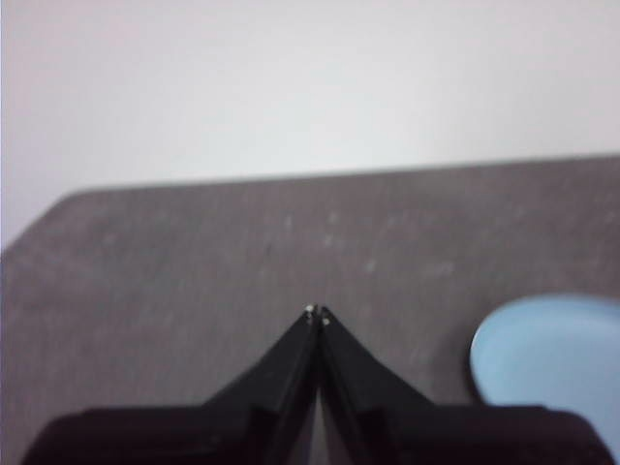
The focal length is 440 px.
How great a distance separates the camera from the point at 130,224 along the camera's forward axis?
2.066ft

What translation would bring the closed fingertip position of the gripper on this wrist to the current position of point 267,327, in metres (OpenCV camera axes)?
(-0.048, 0.059, 0.289)

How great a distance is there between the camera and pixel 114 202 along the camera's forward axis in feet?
2.31

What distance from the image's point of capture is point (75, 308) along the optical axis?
1.470 ft

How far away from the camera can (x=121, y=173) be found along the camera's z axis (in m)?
0.76

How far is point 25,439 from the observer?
308mm

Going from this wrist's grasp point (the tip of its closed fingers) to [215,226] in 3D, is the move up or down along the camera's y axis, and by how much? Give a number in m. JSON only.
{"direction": "up", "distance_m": 0.040}

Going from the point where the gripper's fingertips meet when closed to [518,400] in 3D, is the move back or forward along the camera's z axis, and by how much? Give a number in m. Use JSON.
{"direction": "forward", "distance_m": 0.202}

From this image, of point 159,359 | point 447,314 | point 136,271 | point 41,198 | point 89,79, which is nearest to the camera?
point 159,359

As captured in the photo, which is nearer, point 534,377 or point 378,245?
point 534,377

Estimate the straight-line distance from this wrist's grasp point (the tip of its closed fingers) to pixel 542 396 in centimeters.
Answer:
27.8

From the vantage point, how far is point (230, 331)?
408 millimetres

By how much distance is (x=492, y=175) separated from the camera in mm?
756

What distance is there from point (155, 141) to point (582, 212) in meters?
0.66

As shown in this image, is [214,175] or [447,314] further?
[214,175]

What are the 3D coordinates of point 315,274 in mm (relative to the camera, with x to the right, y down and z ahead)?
(-2, 46, 493)

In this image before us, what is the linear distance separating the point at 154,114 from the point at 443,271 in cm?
52.3

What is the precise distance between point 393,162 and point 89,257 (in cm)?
52.3

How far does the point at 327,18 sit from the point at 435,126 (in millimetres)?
263

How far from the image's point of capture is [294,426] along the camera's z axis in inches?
3.43

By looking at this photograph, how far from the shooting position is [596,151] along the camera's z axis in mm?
855

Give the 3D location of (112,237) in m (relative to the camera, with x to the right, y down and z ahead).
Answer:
(-0.274, 0.006, 0.591)

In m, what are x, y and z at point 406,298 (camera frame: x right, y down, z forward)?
(0.090, 0.066, 0.446)

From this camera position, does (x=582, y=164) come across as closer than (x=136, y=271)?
No

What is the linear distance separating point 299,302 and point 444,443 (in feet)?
1.31

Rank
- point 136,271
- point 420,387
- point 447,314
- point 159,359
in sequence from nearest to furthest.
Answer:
point 420,387
point 159,359
point 447,314
point 136,271

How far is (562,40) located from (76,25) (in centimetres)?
77.7
